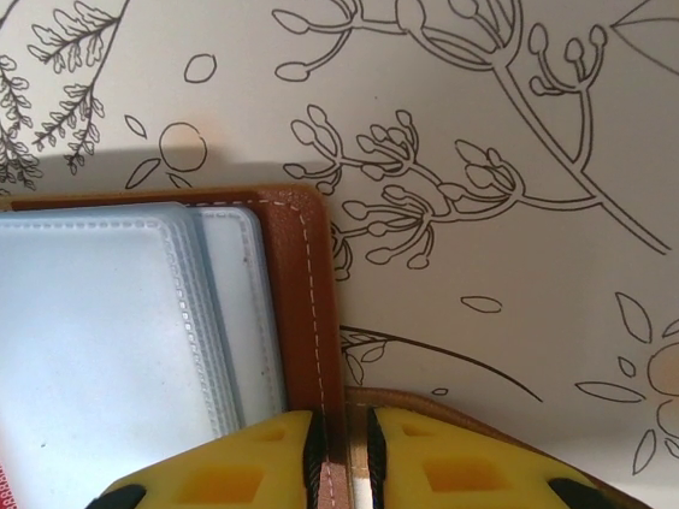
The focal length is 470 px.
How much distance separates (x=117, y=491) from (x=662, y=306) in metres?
0.086

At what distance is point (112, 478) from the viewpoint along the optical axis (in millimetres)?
101

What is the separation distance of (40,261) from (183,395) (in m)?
0.035

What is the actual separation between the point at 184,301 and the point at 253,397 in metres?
0.023

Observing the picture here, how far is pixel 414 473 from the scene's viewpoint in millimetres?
66

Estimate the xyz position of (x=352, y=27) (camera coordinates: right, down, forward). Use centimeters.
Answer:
(0.2, -3.4, 7.1)

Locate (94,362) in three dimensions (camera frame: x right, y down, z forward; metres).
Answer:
(-0.047, 0.021, 0.090)

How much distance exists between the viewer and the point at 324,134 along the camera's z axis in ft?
0.252

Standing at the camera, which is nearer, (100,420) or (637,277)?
(637,277)

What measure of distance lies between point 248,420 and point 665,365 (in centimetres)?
7.5

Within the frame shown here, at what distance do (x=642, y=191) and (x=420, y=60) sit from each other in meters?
0.039

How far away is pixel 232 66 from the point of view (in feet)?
0.250

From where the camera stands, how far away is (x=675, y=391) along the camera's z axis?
0.263 feet

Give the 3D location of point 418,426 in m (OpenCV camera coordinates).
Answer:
(0.013, 0.029, 0.081)

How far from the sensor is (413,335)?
0.283ft

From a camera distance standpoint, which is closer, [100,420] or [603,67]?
[603,67]

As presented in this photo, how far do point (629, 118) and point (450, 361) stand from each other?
4.9cm

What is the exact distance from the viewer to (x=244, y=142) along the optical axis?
8.0cm

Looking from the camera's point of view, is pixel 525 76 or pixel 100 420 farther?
pixel 100 420

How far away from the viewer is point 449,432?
0.077 meters

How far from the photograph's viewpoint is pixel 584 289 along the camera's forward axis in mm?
77
